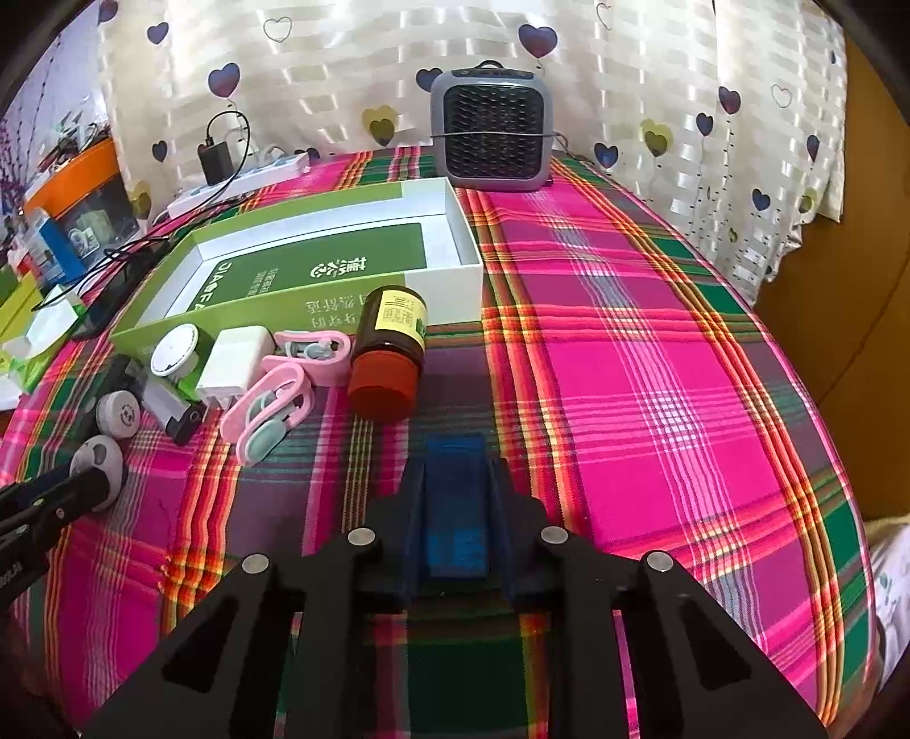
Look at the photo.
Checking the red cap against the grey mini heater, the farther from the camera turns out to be the grey mini heater.
